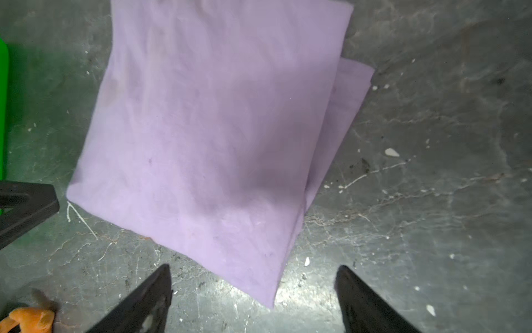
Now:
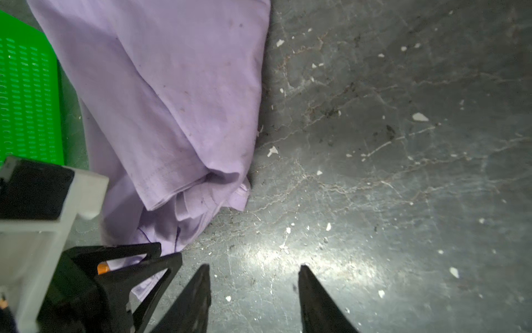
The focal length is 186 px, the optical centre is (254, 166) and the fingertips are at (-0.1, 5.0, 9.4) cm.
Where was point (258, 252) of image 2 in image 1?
[231, 290]
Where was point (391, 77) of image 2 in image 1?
[364, 113]
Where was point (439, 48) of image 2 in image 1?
[405, 91]
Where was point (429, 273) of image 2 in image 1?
[408, 311]
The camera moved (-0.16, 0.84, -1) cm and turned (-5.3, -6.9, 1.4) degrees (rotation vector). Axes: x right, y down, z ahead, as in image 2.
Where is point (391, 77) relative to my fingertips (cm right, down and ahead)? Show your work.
Same point in image 1: (364, 113)
Lens distortion: small
Corrected for the turn = (364, 113) rotated by (5.3, 6.9, -1.4) degrees = (400, 85)
Disparity in x = 400 − 391 = 9 px, too small to triangulate
Estimated depth ≈ 13.5 cm
Right of the camera ≈ 10.0 cm
Down from the camera ≈ -6.1 cm
From the fingertips = (right, down, depth) − fingertips = (10.0, -6.1, 13.5) − (-0.1, 5.0, 9.4) = (10.1, -11.1, 4.1) cm
Would the fingertips close on that exact spot? no
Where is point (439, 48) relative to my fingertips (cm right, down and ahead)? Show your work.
Same point in image 1: (405, 91)
Lens distortion: small
Corrected for the turn = (405, 91) rotated by (5.3, 6.9, -1.4) degrees = (453, 55)
Disparity in x = 453 − 439 = 14 px
Pixels from centre = 453 − 254 = 199 px
Depth = (focal length × move right − pixels from centre × move ahead) / disparity = (186 × (-0.16) − 199 × (-1)) / 14 = (-29.76 − (-199)) / 14 = 169.24 / 14 = 12.1 cm
Right of the camera ≈ 12.0 cm
Down from the camera ≈ -7.2 cm
From the fingertips = (right, down, depth) − fingertips = (12.0, -7.2, 12.1) − (-0.1, 5.0, 9.4) = (12.1, -12.2, 2.7) cm
Would the fingertips close on that exact spot? no
